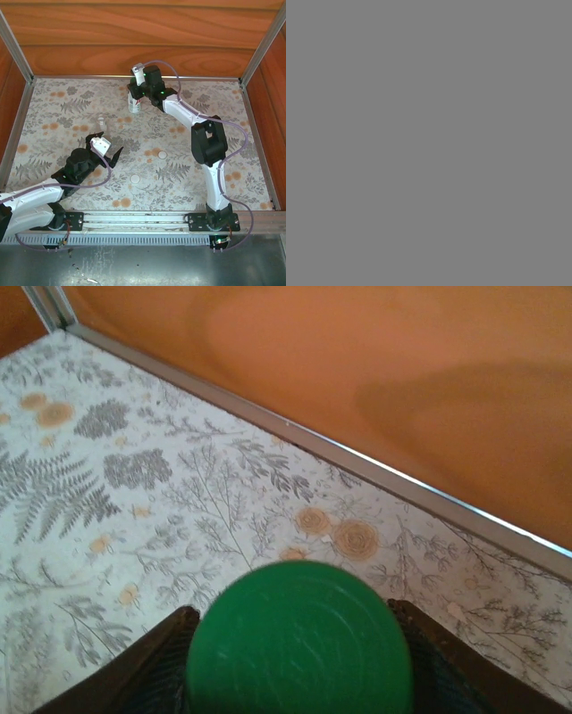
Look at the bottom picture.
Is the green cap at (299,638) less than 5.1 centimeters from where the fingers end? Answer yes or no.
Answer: yes
